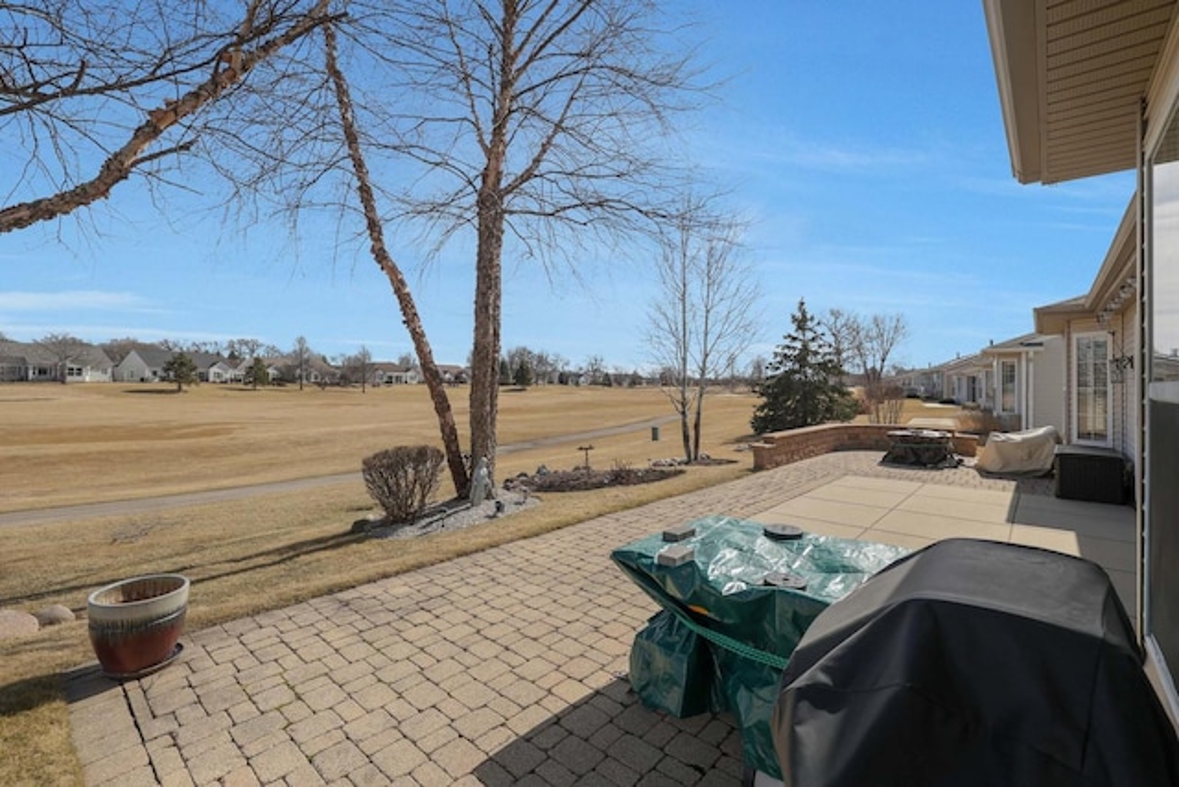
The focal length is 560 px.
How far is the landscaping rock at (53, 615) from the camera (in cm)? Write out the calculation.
Edges: (36, 619), (74, 612)
Physical size ≈ 34.8 cm
Apparent size = sqrt((74 - 36)^2 + (619 - 612)^2) = 39 px
Depth = focal length * physical size / apparent size = 560 * 34.8 / 39 = 499.7 cm
